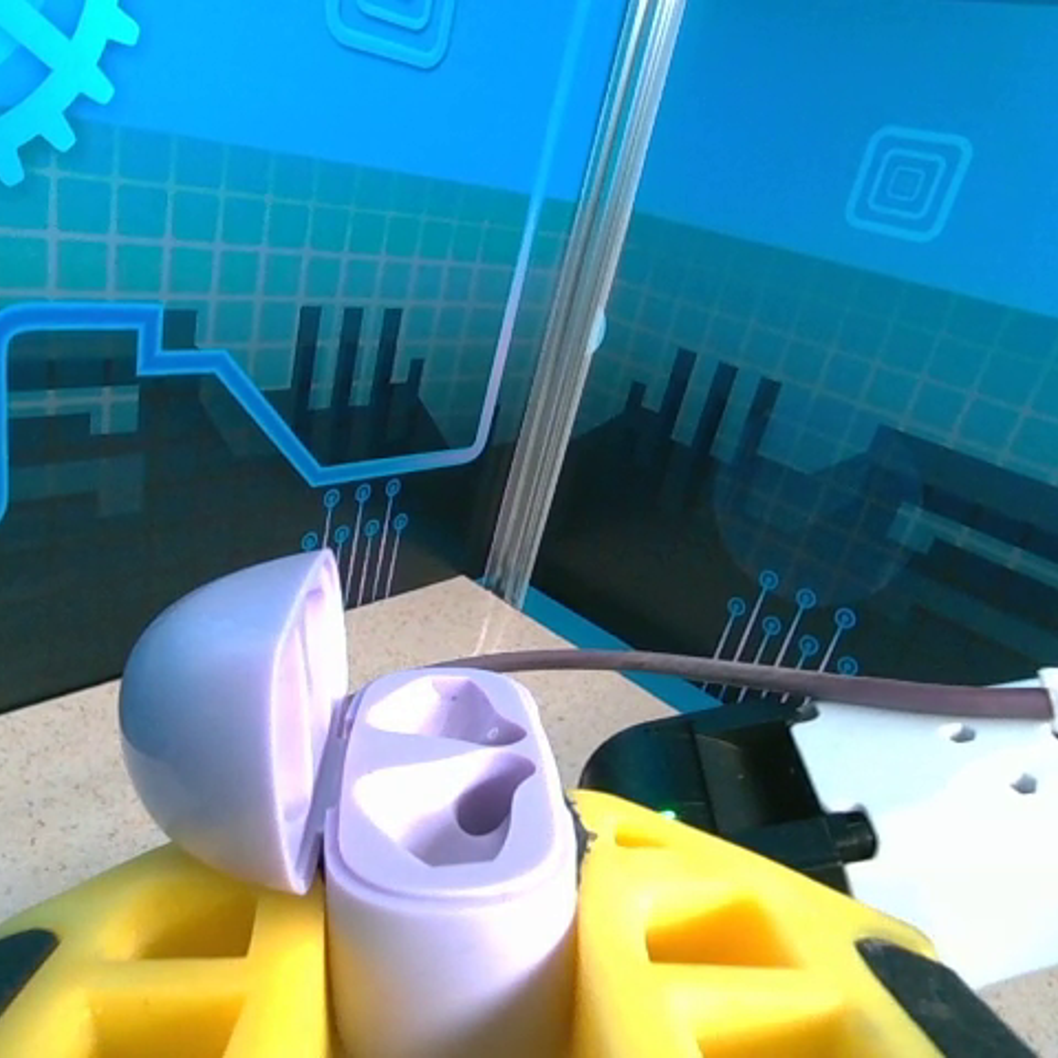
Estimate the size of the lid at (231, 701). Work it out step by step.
True span ≈ 2.6 cm
Edge pixels: (215, 868), (245, 569)
Apparent span = √((245 − 215)² + (868 − 569)²) = 301 px
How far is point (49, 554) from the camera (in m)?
0.595
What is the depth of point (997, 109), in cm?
60.9
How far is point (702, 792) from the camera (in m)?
0.221
